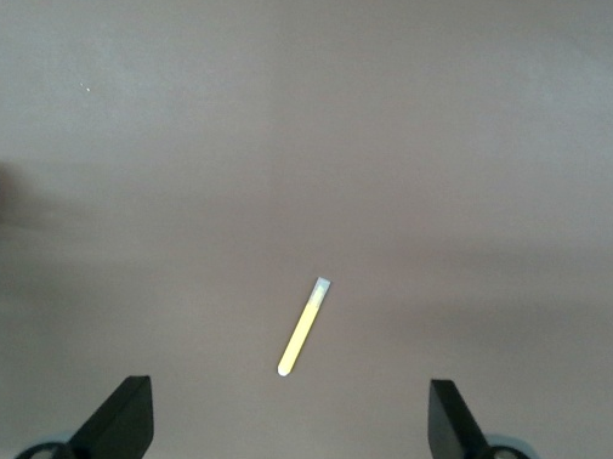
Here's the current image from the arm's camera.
The fingertips would draw level with the small pale scrap located at [322, 284] after a forward move of 402 millimetres.
To line the gripper up with the small pale scrap located at [322, 284], it needs to move 9 millimetres to the right.
